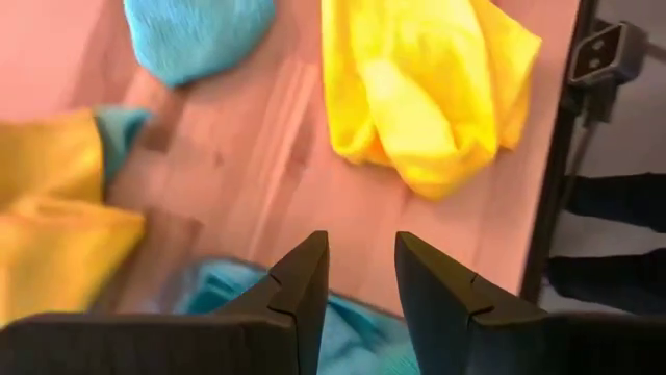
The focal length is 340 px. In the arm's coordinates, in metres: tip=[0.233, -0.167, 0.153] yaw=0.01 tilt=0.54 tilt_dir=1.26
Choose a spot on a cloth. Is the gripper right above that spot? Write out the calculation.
Cloth: at (429, 58)
Going straight down, the gripper lands at: (309, 247)
Offset right in the picture: about 0.097 m
Offset up in the picture: about 0.157 m
Picture right, in the arm's axes = (cos(yaw), sin(yaw)) = (cos(0.01), sin(0.01)) = (1.000, 0.010)
Picture up, in the arm's axes = (-sin(yaw), cos(yaw)) = (-0.010, 1.000)
Move = offset right * picture right + offset up * picture up = 0.097 * (1.000, 0.010) + 0.157 * (-0.010, 1.000) = (0.095, 0.158) m
New position = tip + move = (0.233, -0.167) + (0.095, 0.158) = (0.328, -0.009) m
Distance to move = sqrt(0.095^2 + 0.158^2) = 0.184 m
Lined up (within 0.02 m)? 0.184 >= 0.02, so no
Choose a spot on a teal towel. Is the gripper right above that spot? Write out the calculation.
Teal towel: at (366, 344)
Going straight down, the gripper lands at: (309, 247)
Offset right in the picture: about 0.039 m
Offset up in the picture: about -0.068 m
Picture right, in the arm's axes = (cos(yaw), sin(yaw)) = (cos(0.01), sin(0.01)) = (1.000, 0.010)
Picture up, in the arm's axes = (-sin(yaw), cos(yaw)) = (-0.010, 1.000)
Move = offset right * picture right + offset up * picture up = 0.039 * (1.000, 0.010) + (-0.068) * (-0.010, 1.000) = (0.040, -0.068) m
New position = tip + move = (0.233, -0.167) + (0.040, -0.068) = (0.273, -0.235) m
Distance to move = sqrt(0.040^2 + (-0.068)^2) = 0.079 m
Lined up (within 0.02 m)? 0.079 >= 0.02, so no
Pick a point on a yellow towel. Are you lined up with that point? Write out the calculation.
Yellow towel: at (68, 238)
Going straight down, the gripper lands at: (309, 247)
Offset right in the picture: about -0.142 m
Offset up in the picture: about 0.005 m
Picture right, in the arm's axes = (cos(yaw), sin(yaw)) = (cos(0.01), sin(0.01)) = (1.000, 0.010)
Picture up, in the arm's axes = (-sin(yaw), cos(yaw)) = (-0.010, 1.000)
Move = offset right * picture right + offset up * picture up = -0.142 * (1.000, 0.010) + 0.005 * (-0.010, 1.000) = (-0.142, 0.004) m
New position = tip + move = (0.233, -0.167) + (-0.142, 0.004) = (0.091, -0.163) m
Distance to move = sqrt((-0.142)^2 + 0.004^2) = 0.142 m
Lined up (within 0.02 m)? 0.142 >= 0.02, so no
